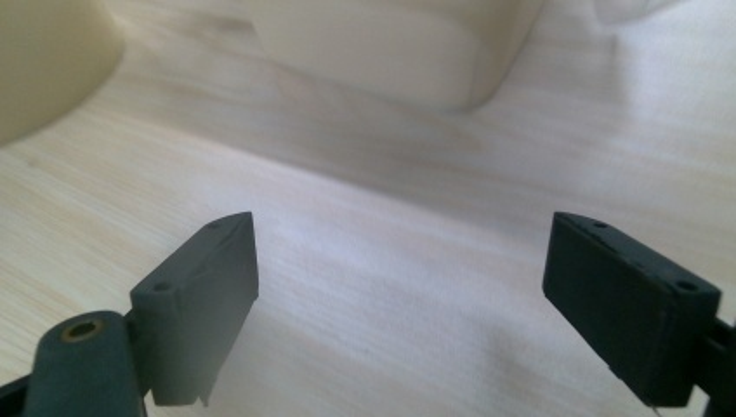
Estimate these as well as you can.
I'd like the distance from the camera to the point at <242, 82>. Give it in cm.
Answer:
The point at <242, 82> sits about 21.5 cm away.
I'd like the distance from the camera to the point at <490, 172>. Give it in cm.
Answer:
The point at <490, 172> sits about 16.7 cm away.
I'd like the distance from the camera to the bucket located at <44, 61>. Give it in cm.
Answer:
The bucket located at <44, 61> sits about 19.7 cm away.
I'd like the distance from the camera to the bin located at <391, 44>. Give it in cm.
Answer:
The bin located at <391, 44> sits about 16.9 cm away.
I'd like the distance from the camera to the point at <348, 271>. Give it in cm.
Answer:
The point at <348, 271> sits about 14.7 cm away.
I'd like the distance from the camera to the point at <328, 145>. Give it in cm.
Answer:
The point at <328, 145> sits about 18.4 cm away.
